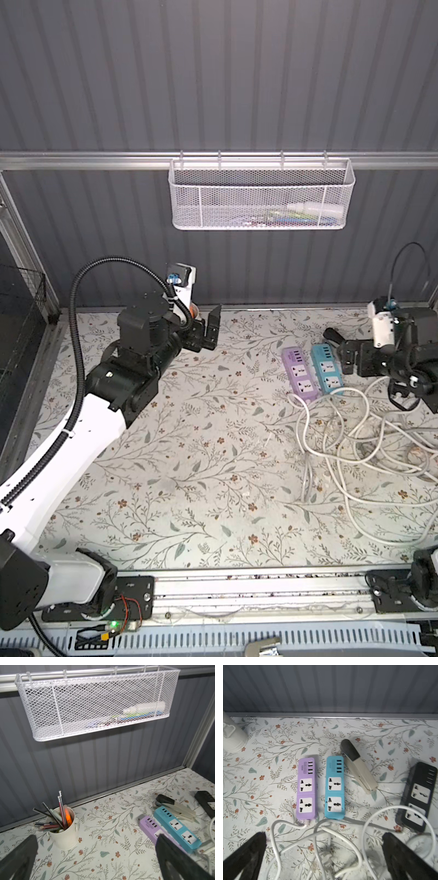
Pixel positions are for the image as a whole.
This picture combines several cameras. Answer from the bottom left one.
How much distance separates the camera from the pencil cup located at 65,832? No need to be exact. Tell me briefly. The pencil cup located at 65,832 appears at a camera distance of 36 cm.
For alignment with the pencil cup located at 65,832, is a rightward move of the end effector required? No
